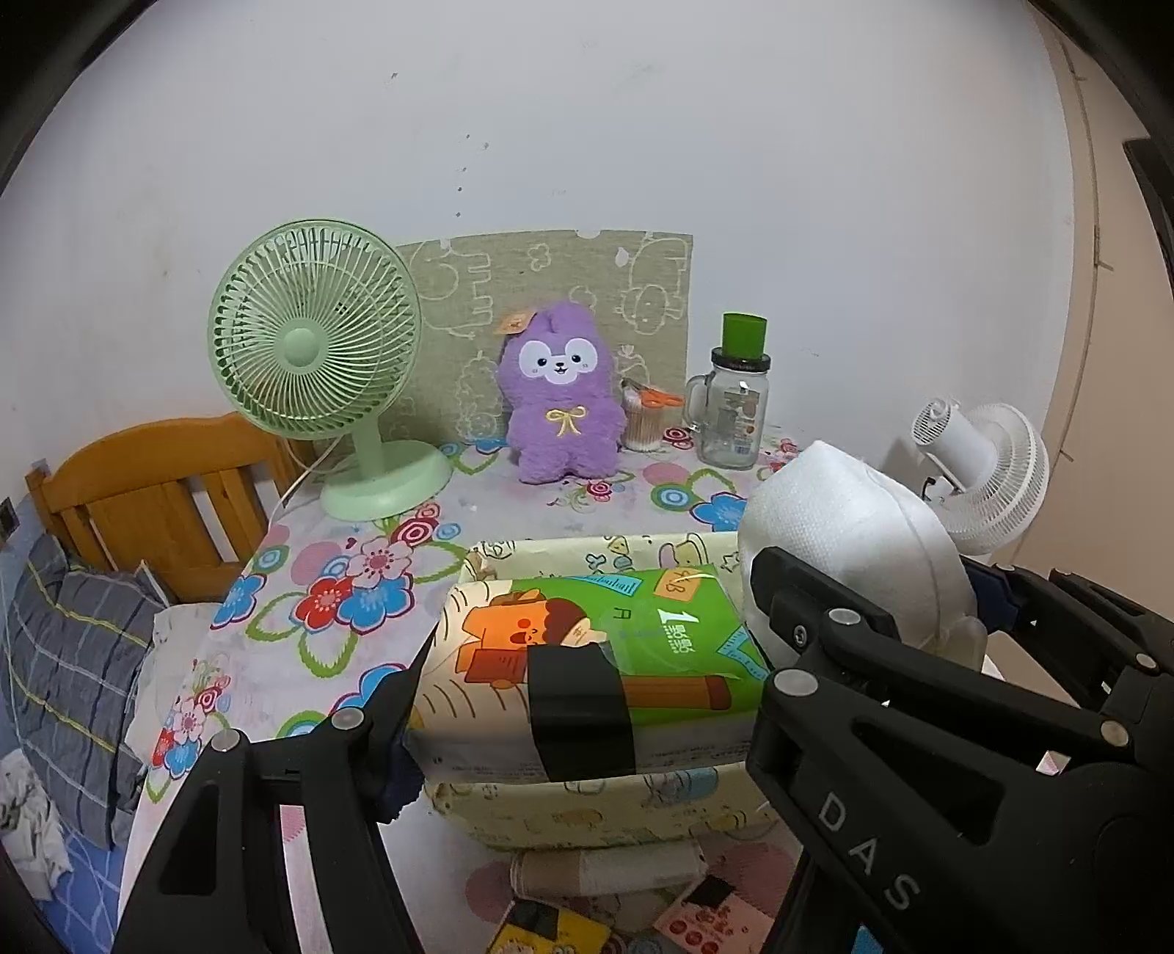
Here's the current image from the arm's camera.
### Quick one: the green cap at (743, 332) or the white cloth at (837, 514), which is farther out from the camera?
green cap

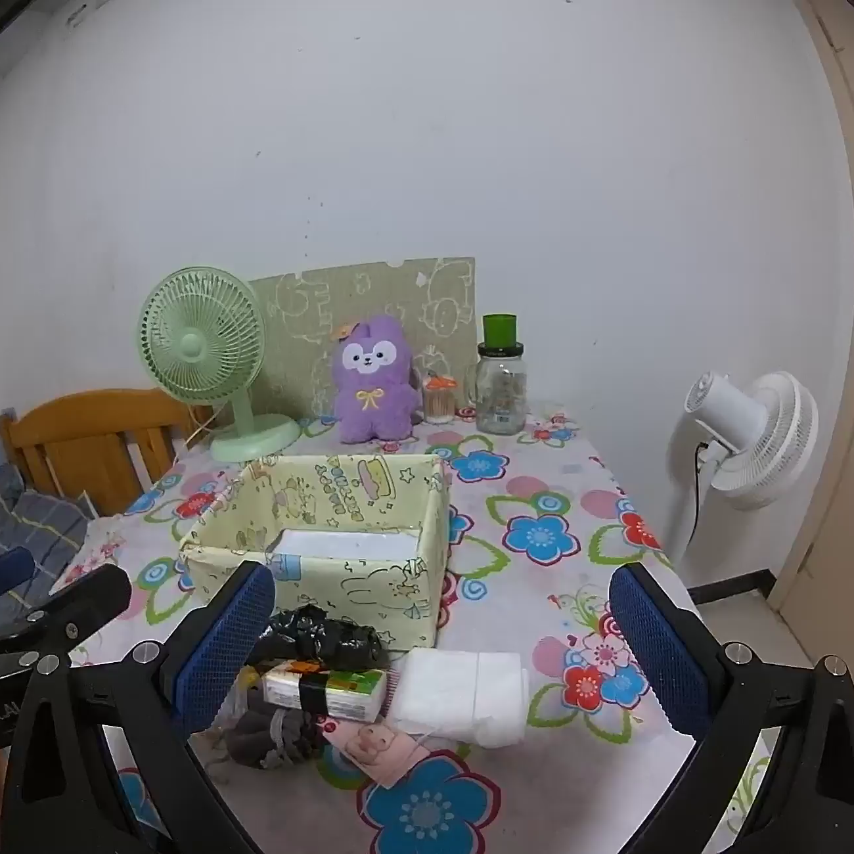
### Quick one: the green lid at (500, 327) or the green desk fan at (201, 330), which is farther out from the camera?
green lid

